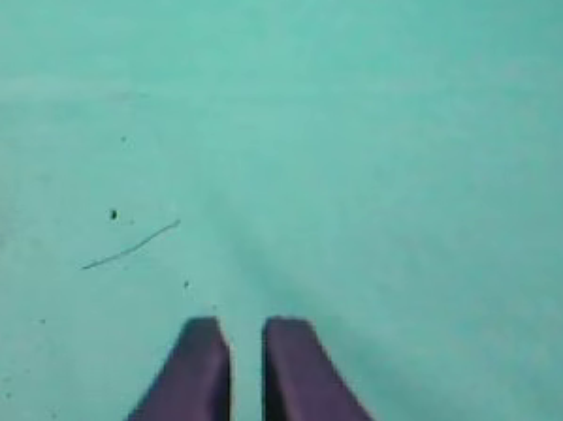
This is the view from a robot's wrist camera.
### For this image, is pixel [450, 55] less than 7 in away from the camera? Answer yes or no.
no

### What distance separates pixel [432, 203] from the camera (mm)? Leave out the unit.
332

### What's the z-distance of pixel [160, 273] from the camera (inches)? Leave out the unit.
12

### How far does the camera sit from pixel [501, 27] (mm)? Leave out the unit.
414

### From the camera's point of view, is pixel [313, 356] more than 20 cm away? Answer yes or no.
no

